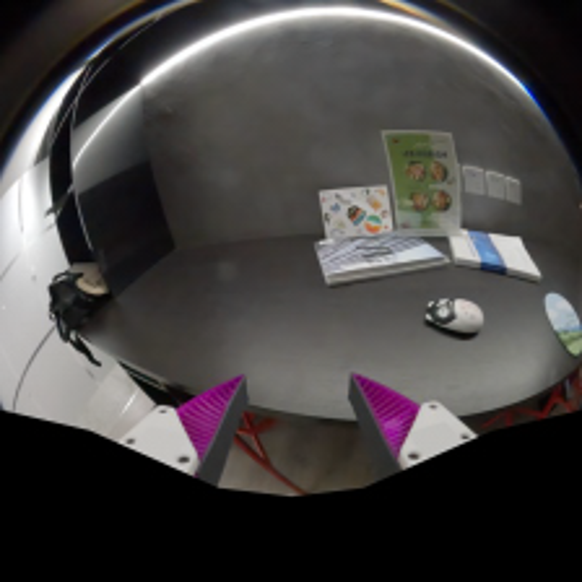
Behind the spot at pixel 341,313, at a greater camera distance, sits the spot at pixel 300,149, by 220 millimetres.
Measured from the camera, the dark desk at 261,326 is 395 millimetres away.
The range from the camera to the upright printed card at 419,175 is 486 millimetres.
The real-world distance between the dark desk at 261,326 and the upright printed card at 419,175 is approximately 557 millimetres.
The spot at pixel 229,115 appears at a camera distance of 580 millimetres.
